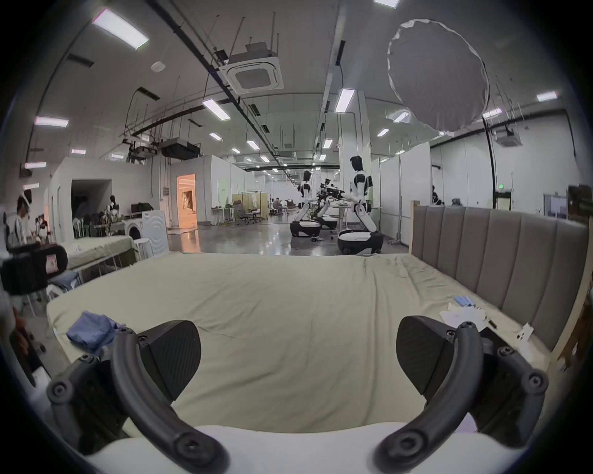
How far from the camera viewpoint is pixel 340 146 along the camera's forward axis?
5.850 metres

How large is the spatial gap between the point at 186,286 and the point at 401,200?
3.631m

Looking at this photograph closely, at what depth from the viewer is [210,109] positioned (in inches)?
135.75

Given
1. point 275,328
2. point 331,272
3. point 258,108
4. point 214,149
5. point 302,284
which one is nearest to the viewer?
point 275,328

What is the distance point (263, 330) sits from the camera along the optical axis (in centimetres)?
44.3

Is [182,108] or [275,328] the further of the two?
[182,108]

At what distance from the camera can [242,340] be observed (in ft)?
1.299

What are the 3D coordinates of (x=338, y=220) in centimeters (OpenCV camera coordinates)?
(127.3, -51.4, 517.7)

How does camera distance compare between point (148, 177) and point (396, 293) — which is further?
point (148, 177)

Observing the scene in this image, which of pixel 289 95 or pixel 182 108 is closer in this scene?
pixel 182 108

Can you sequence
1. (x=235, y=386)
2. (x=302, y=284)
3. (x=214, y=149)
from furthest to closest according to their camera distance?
(x=214, y=149) → (x=302, y=284) → (x=235, y=386)

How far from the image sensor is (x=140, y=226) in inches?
80.23

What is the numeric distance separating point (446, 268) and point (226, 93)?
5.024 metres

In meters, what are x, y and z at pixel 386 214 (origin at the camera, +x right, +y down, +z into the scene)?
(2.110, -0.537, 3.754)

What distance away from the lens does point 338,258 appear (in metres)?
1.099

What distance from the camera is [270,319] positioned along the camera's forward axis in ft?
1.621

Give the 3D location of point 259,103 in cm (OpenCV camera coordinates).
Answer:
(-156.8, -567.1, 595.8)

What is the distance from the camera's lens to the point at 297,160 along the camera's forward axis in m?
8.505

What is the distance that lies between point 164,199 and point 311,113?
7512mm

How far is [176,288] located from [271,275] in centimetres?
45.5

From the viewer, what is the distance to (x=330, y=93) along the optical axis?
5.271 metres

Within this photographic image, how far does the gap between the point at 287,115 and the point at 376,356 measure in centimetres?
856.3

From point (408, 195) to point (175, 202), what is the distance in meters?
8.697
